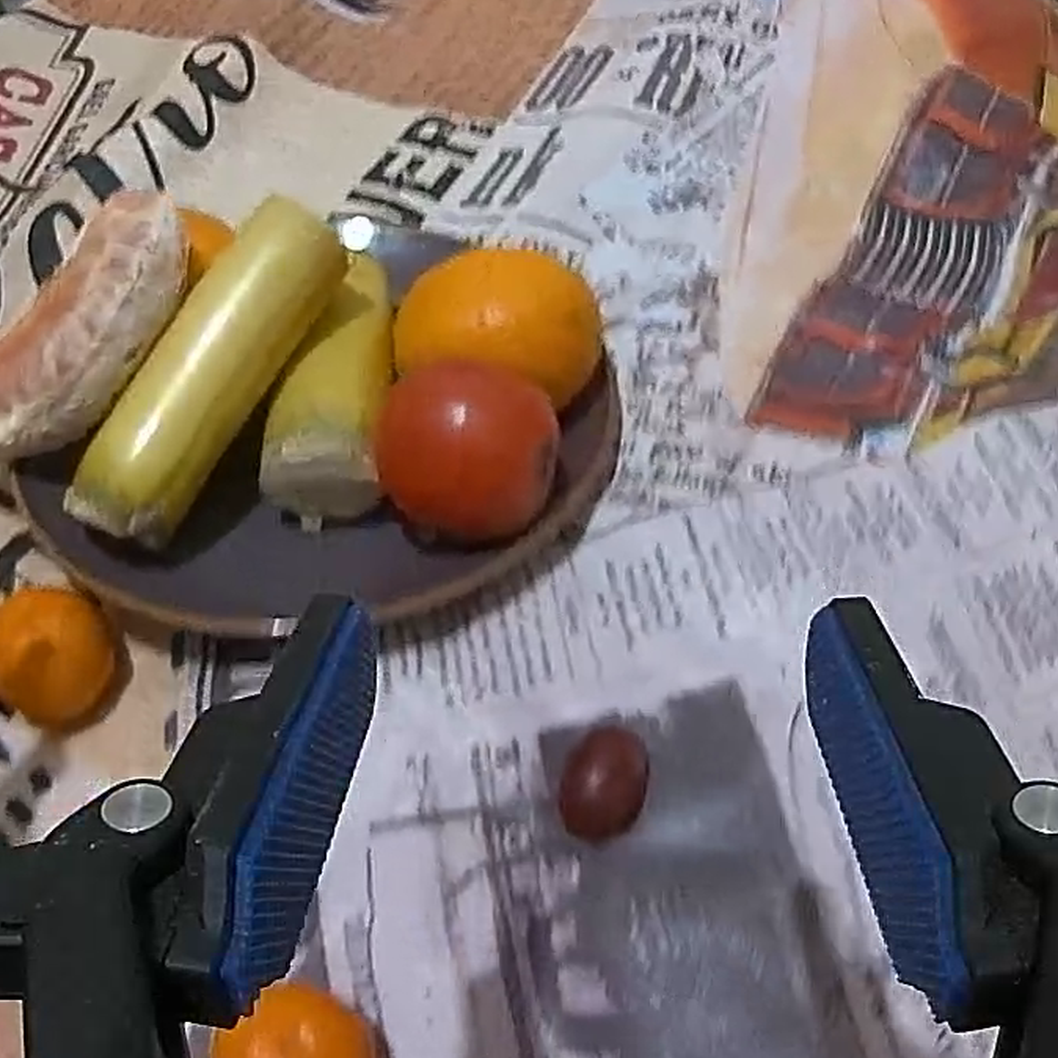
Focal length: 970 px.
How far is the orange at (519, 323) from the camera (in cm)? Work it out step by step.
Physical size ≈ 6.2 cm
Edges: (403, 296), (602, 343)
Size in pixels = √((602 − 403)² + (343 − 296)²) = 204 px
Distance = focal length × physical size ÷ size in pixels = 970 × 6.2 ÷ 204 = 29.5 cm
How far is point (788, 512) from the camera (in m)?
0.276
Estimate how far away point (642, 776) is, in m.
0.216
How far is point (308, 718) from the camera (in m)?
0.093
